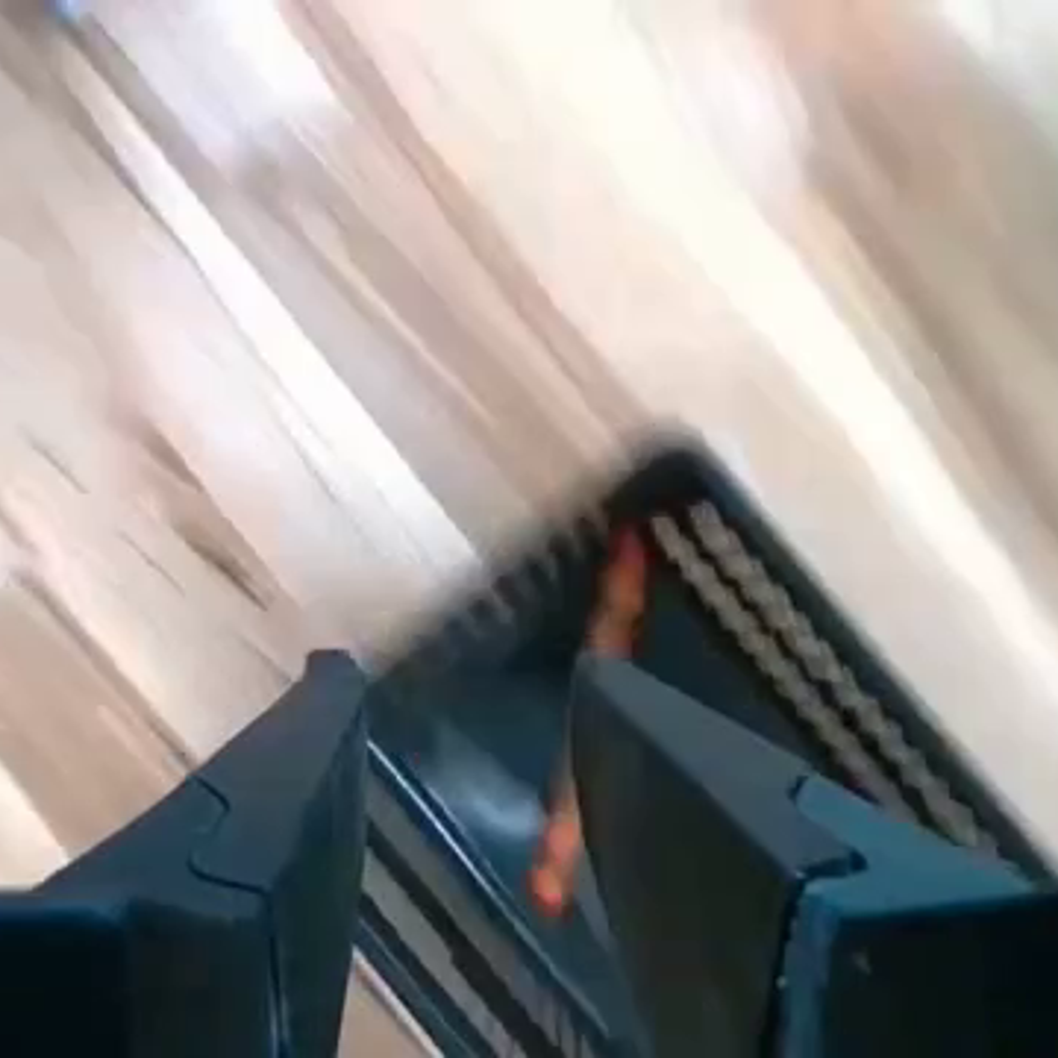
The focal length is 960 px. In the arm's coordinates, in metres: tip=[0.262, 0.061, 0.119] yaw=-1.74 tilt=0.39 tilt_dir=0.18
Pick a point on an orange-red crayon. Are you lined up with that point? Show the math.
Orange-red crayon: at (615, 609)
Spot straight below the gripper: (508, 605)
Offset right in the image ≈ 0.026 m
Offset up in the image ≈ -0.001 m
Image right, in the arm's axes = (cos(yaw), sin(yaw)) = (cos(-1.74), sin(-1.74)) = (-0.168, -0.986)
Image up, in the arm's axes = (-sin(yaw), cos(yaw)) = (0.986, -0.168)
Move = offset right * image right + offset up * image up = 0.026 * (-0.168, -0.986) + (-0.001) * (0.986, -0.168) = (-0.005, -0.025) m
Target = tip + move = (0.262, 0.061) + (-0.005, -0.025) = (0.257, 0.036) m
Distance to move = sqrt((-0.005)^2 + (-0.025)^2) = 0.025 m
Lined up (within 0.02 m)? 0.025 >= 0.02, so no
